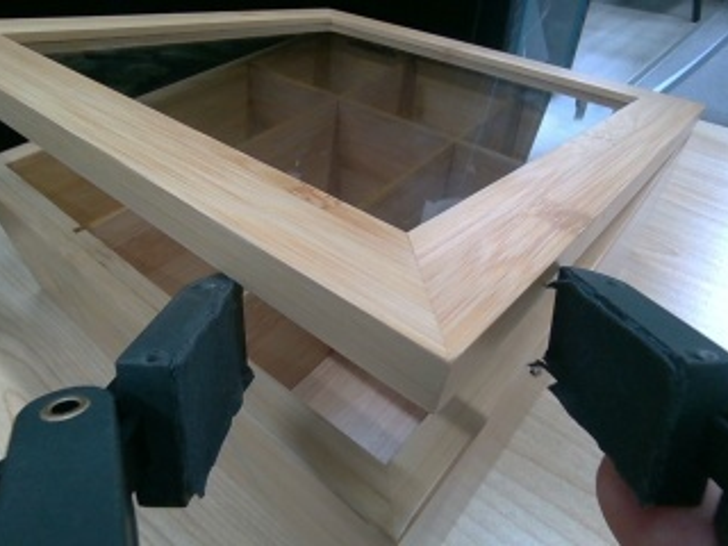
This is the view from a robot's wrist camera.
Which has more distance from the camera: pixel x=30, y=303 or pixel x=353, y=462? Use a full sentence.
Of pixel x=353, y=462 and pixel x=30, y=303, the one farther from the camera is pixel x=30, y=303.
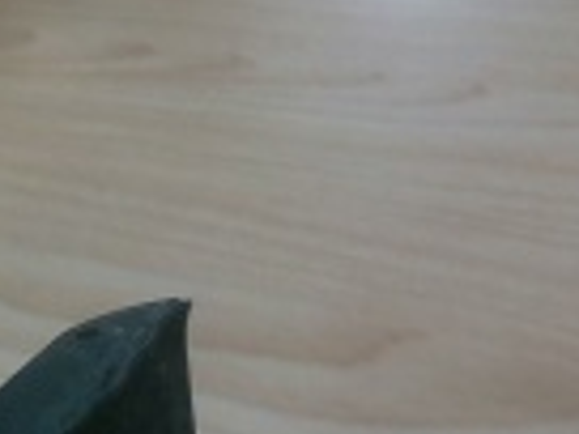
Which has more distance from the camera: pixel x=206, y=295 or pixel x=295, y=134? Use a full sentence.
Of pixel x=295, y=134 and pixel x=206, y=295, the one farther from the camera is pixel x=295, y=134.
